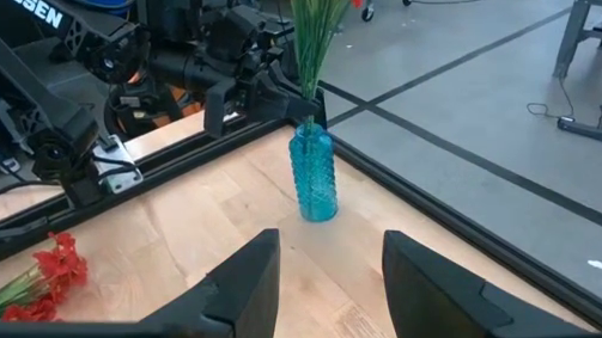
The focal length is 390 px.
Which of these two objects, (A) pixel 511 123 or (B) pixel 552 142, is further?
(A) pixel 511 123

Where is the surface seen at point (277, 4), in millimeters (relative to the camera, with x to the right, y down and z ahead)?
(-263, -1803, 4253)

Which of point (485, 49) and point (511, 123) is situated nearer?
point (511, 123)

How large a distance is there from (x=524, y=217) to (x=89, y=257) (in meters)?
1.60

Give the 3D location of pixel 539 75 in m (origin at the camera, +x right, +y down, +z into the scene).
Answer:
(1.528, -0.599, 2.492)

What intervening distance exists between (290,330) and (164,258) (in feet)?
0.68

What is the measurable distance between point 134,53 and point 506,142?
6.562ft

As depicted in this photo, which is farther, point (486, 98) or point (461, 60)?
point (461, 60)

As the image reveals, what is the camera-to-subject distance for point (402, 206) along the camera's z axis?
53.8 cm

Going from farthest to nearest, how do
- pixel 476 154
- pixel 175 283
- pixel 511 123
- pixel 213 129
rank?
pixel 511 123, pixel 476 154, pixel 175 283, pixel 213 129

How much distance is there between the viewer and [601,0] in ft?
6.96

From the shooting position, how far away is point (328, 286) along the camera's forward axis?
0.45 meters

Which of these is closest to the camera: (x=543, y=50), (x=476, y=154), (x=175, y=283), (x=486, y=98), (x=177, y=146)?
(x=175, y=283)

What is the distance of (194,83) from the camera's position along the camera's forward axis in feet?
1.44

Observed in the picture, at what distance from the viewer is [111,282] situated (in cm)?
49.2

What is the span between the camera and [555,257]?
1.41m

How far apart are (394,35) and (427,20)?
430 millimetres

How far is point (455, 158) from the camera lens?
6.387ft

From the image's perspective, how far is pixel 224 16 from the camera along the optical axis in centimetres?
40.8

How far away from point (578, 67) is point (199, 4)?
113.42 inches

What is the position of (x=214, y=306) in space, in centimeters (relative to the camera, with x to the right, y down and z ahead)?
(-1.4, 2.2, 6.2)

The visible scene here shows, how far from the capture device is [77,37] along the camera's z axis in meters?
0.43

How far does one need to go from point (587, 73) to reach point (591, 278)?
168.0 cm
